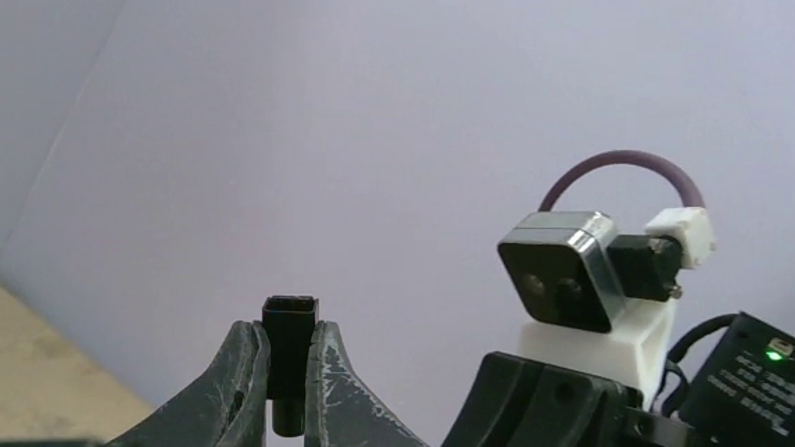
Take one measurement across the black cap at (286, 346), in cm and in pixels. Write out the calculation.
Actual span ≈ 3.1 cm
Endpoints: (279, 435), (291, 296)
Apparent span = √((291 - 279)² + (435 - 296)²) = 140 px
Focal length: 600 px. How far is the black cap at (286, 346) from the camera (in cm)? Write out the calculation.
Distance from the camera = focal length × actual span / apparent span = 600 × 3.1 / 140 = 13.3 cm
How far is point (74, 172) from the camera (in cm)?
81.6
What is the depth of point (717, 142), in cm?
62.1
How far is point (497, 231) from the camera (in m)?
0.667
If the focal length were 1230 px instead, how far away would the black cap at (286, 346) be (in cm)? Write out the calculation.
Distance from the camera = focal length × actual span / apparent span = 1230 × 3.1 / 140 = 27.2 cm
